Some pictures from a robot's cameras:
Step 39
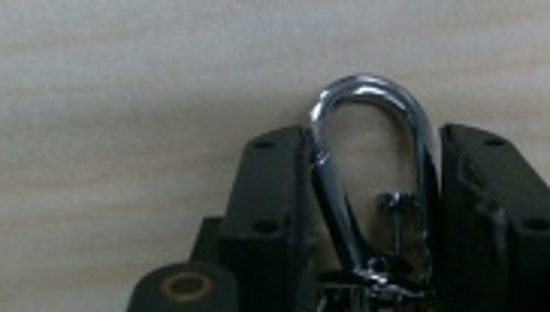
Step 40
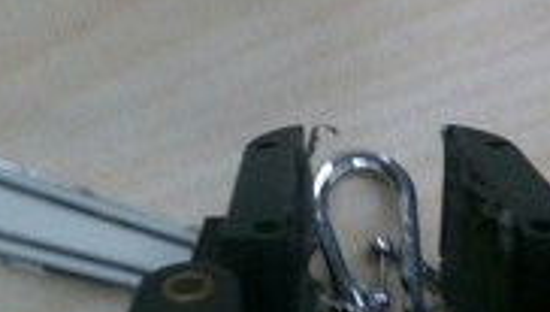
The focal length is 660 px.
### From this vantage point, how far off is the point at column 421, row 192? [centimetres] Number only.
14.0

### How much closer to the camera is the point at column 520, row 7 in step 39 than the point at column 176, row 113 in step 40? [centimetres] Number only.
2.8

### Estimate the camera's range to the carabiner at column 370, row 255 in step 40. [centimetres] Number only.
12.6

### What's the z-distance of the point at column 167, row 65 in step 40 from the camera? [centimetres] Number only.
14.4

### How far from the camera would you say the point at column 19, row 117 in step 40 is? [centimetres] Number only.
14.0

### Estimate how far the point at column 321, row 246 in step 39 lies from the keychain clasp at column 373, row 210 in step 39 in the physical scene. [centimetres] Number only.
1.0

